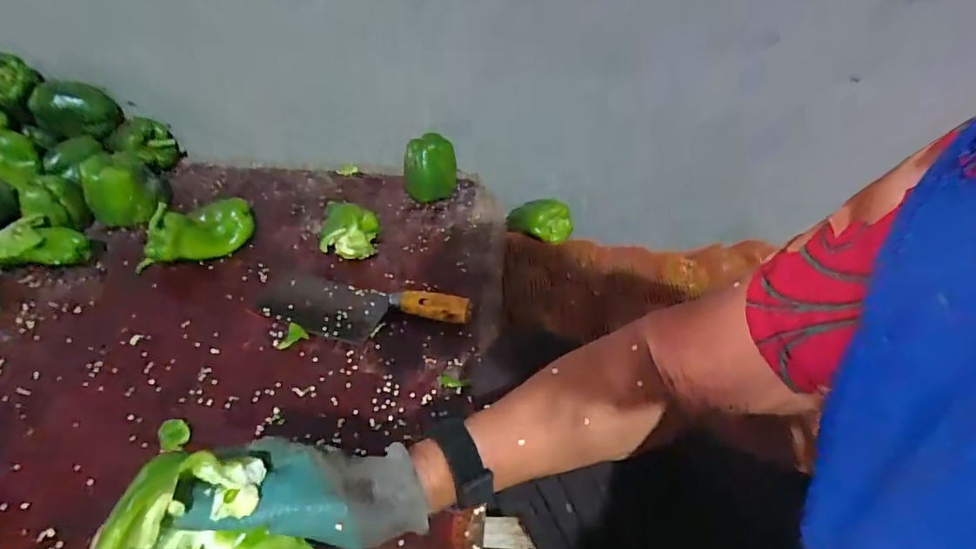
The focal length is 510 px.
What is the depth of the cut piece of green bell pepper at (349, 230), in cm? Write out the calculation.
Edge pixels: (319, 231), (379, 231)
Physical span parallel to the image plane ≈ 8.0 cm
Apparent span = 379 - 319 = 60 px
Distance from the camera = focal length × physical span / apparent span = 510 × 8.0 / 60 = 68.0 cm
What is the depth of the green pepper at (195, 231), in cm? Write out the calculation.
Edge pixels: (145, 240), (255, 219)
Physical span parallel to the image plane ≈ 14.6 cm
Apparent span = √((255 - 145)² + (240 - 219)²) = 112 px
Distance from the camera = focal length × physical span / apparent span = 510 × 14.6 / 112 = 66.5 cm
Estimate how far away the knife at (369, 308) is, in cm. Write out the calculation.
Edge pixels: (261, 293), (467, 322)
Physical span parallel to the image plane ≈ 24.4 cm
Apparent span = √((467 - 261)² + (322 - 293)²) = 208 px
Distance from the camera = focal length × physical span / apparent span = 510 × 24.4 / 208 = 59.8 cm
